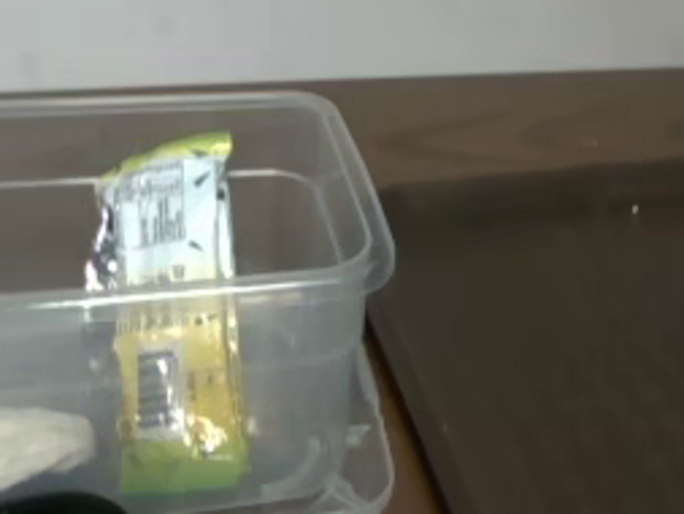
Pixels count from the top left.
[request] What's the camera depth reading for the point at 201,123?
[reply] 13.5 inches
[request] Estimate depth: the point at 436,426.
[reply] 13.0 inches
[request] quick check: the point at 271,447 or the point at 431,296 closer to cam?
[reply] the point at 271,447
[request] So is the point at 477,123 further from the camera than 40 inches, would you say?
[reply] no
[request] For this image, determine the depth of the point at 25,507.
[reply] 9.9 inches
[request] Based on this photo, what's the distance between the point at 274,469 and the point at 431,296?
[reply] 5.5 inches
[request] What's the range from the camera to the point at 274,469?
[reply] 11.4 inches
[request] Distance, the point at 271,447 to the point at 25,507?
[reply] 2.9 inches
